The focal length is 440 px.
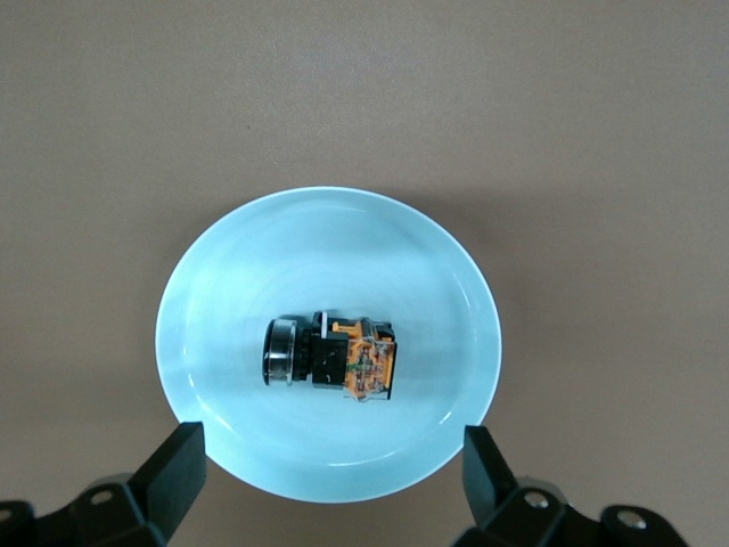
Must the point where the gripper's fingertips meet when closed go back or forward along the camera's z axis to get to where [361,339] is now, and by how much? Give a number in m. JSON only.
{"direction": "forward", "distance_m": 0.061}

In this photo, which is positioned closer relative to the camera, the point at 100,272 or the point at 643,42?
the point at 643,42

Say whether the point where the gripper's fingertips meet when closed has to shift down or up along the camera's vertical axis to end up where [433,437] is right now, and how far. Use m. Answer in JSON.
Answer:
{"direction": "down", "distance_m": 0.036}

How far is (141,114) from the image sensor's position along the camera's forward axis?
220mm

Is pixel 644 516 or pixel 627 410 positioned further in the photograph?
pixel 627 410

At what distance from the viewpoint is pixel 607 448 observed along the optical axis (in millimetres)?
276

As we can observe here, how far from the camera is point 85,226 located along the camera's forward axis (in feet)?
0.768

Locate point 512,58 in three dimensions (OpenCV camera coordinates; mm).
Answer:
(71, -107, 216)

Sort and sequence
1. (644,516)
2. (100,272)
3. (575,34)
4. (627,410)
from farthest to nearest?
(627,410) > (100,272) > (575,34) > (644,516)

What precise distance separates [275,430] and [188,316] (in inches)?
3.42

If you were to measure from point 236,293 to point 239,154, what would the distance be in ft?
0.243

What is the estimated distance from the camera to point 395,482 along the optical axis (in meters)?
0.261

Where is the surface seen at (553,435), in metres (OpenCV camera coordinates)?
(0.116, 0.100, 0.273)

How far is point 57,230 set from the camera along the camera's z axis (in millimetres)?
234

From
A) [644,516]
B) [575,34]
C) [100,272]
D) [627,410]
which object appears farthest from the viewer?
[627,410]

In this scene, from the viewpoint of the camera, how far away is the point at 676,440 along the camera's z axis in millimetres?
275

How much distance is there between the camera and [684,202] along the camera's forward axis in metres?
0.236

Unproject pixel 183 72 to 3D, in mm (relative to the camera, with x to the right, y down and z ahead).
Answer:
(-90, -100, 215)

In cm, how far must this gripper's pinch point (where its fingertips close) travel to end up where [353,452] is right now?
11.7

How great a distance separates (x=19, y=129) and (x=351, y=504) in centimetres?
28.4

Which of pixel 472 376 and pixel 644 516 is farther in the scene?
pixel 472 376

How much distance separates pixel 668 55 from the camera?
21.7 cm

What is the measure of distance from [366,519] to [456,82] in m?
0.269

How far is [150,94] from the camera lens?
21.7 cm

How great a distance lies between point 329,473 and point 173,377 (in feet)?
0.358

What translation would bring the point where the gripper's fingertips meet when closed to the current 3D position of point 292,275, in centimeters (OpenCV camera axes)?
(-3.0, -6.0, 7.7)

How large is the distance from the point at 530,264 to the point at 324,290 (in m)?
0.115
